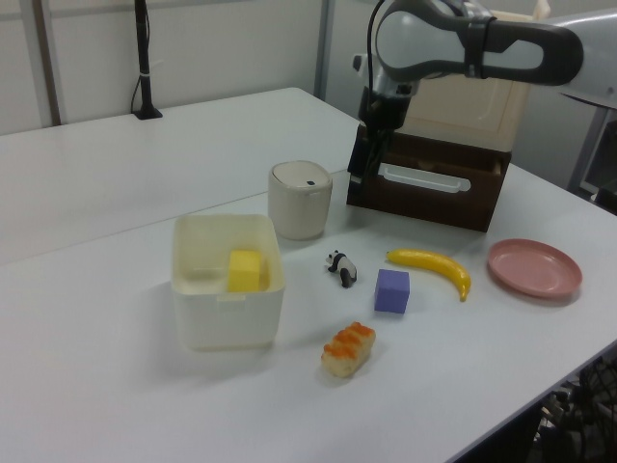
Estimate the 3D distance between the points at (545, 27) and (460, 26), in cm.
9.3
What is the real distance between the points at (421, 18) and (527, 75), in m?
0.146
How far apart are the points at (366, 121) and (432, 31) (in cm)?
23.2
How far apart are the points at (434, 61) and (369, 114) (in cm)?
20.9
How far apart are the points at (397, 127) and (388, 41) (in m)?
0.206
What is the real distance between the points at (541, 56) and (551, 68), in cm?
1.7
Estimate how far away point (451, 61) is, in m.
0.684
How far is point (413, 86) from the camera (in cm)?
87.0
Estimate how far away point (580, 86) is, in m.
0.624
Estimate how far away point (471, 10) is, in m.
0.763
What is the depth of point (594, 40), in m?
0.602
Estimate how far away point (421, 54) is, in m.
0.702
